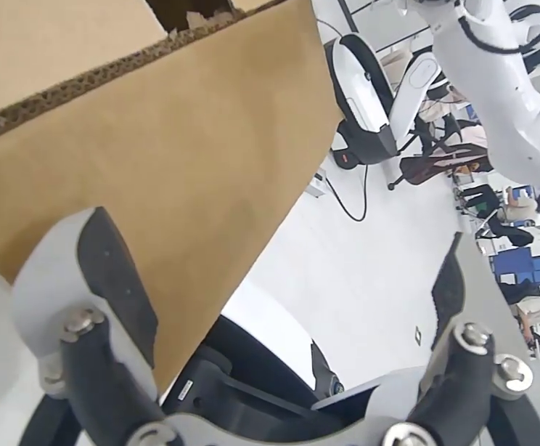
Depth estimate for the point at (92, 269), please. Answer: 90 mm
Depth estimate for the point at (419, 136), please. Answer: 2433 mm
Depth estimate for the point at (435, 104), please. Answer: 2133 mm
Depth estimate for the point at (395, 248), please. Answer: 2651 mm
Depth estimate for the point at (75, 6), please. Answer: 116 mm
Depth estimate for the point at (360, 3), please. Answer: 2719 mm
